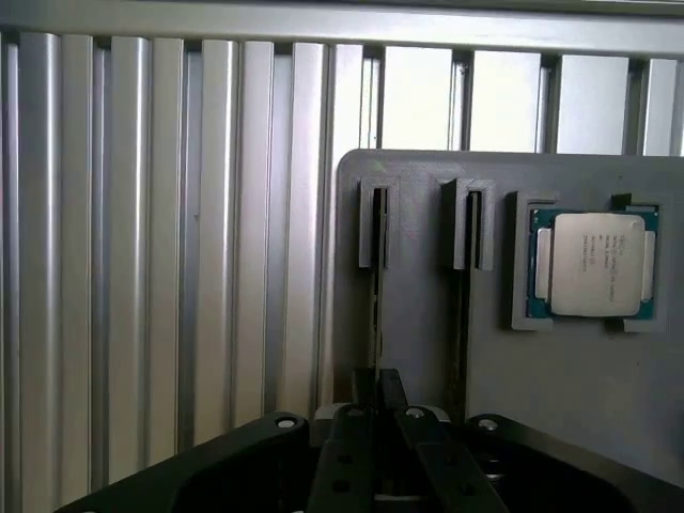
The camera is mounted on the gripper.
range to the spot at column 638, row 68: 0.191 meters
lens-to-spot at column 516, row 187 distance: 0.181 meters
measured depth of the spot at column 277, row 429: 0.098 meters
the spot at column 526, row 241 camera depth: 0.173 meters
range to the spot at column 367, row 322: 0.186 meters
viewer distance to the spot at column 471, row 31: 0.185 meters
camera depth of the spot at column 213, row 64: 0.186 meters
